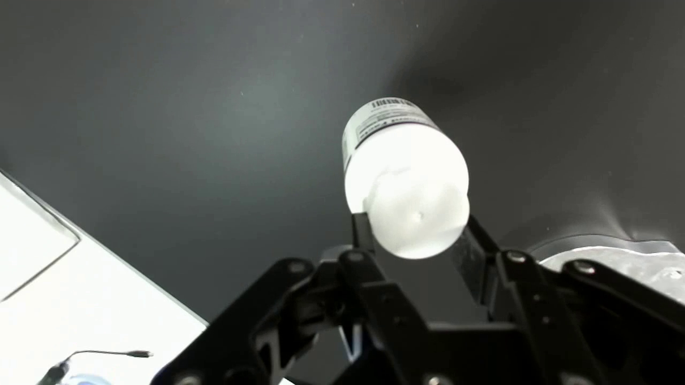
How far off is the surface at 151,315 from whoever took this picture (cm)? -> roughly 48.4 cm
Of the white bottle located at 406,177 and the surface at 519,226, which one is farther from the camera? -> the surface at 519,226
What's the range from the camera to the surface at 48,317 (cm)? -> roughly 49.7 cm
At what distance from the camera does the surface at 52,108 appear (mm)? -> roughly 366 mm
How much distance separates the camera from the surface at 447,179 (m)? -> roughly 0.160 m
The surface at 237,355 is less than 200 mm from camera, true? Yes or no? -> yes
